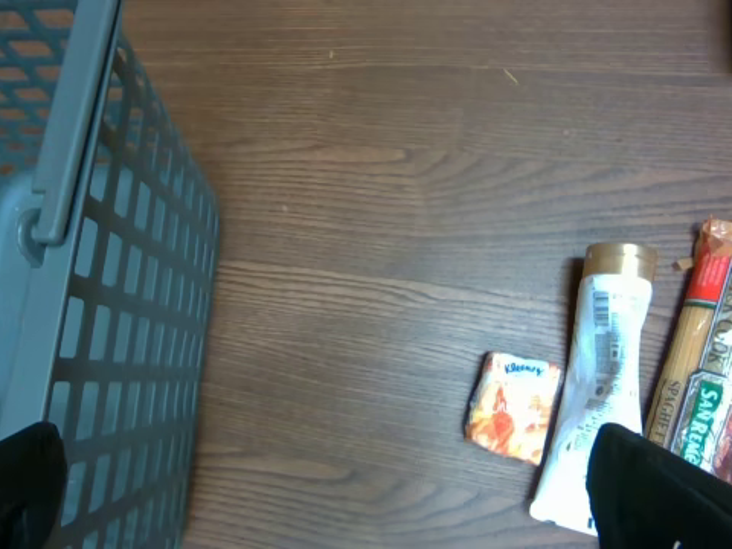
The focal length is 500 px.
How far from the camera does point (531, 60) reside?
475 millimetres

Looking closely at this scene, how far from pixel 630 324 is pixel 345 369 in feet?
0.712

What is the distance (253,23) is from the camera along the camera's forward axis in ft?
1.649

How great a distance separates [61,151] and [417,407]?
1.065 ft

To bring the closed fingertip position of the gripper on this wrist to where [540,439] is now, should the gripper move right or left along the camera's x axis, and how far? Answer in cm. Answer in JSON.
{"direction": "right", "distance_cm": 13.7}

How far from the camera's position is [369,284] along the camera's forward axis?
0.437m

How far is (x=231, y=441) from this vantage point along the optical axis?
0.415 m

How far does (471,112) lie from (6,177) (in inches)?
17.47

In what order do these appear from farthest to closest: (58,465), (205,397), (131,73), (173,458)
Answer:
1. (205,397)
2. (173,458)
3. (131,73)
4. (58,465)

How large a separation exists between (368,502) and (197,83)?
428 millimetres

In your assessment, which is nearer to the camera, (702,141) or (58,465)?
(58,465)

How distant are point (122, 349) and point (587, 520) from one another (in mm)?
239

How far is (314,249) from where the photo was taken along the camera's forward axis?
44.6 cm

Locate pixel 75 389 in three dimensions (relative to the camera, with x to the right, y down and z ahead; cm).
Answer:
(-13.0, 5.1, 20.8)

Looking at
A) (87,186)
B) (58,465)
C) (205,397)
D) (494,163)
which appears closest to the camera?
(58,465)

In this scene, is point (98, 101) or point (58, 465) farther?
point (98, 101)

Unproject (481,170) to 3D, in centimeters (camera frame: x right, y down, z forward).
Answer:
(10.1, -9.3, 45.4)

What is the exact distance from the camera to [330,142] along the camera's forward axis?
46.8 cm

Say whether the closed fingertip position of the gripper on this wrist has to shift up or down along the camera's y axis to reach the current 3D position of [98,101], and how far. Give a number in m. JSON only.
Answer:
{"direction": "up", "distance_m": 0.101}

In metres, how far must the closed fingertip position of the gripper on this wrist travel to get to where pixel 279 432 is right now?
0.341

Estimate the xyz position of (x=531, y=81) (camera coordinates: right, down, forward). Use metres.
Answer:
(0.150, -0.177, 0.470)

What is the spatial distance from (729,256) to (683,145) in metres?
0.107

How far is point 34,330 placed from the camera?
0.550ft

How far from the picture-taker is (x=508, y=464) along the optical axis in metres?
0.400

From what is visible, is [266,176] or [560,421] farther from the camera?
[266,176]

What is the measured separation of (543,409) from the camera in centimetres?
37.8

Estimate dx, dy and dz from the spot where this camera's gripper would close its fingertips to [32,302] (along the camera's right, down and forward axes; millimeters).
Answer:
(-112, -24, 75)
